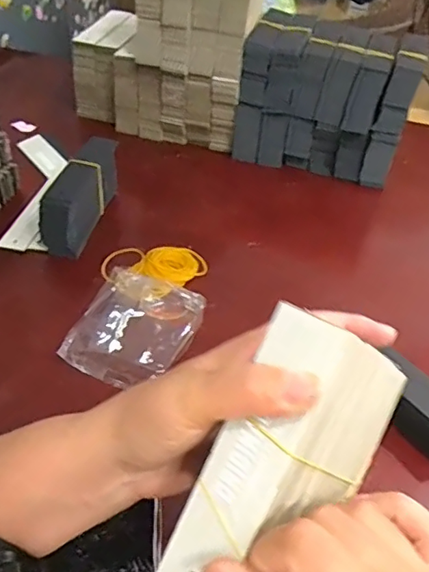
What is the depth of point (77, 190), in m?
0.562
